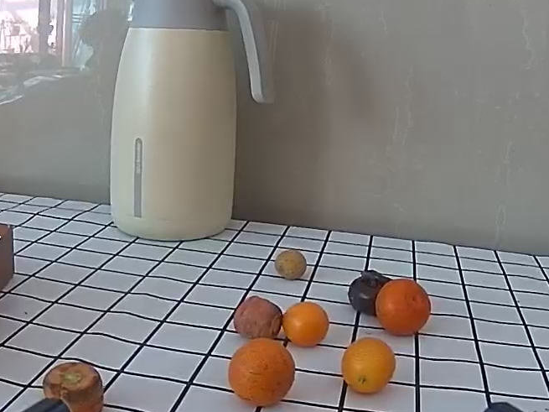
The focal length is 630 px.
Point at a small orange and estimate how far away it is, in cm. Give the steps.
Position in the image: (365, 364)
Endpoints: (368, 337), (368, 393)
Span in the image = 393 - 337 = 56 px
True span ≈ 3.5 cm
Depth = focal length * true span / span in the image = 630 * 3.5 / 56 = 39.4 cm
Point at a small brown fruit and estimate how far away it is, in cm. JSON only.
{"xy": [258, 315], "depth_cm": 44.5}
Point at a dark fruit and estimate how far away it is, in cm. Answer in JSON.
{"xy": [365, 289], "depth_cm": 50.7}
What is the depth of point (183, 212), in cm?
64.3
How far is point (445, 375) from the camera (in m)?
0.422
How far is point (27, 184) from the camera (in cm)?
82.8
